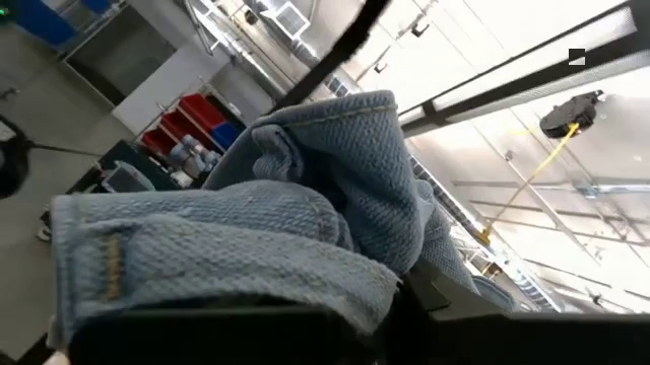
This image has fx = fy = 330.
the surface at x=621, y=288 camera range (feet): 10
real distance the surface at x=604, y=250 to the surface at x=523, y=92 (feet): 8
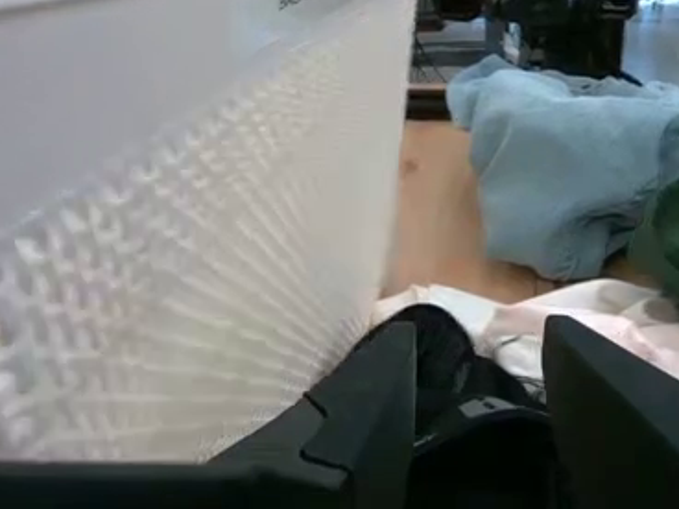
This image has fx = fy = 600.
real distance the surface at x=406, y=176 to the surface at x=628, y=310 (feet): 1
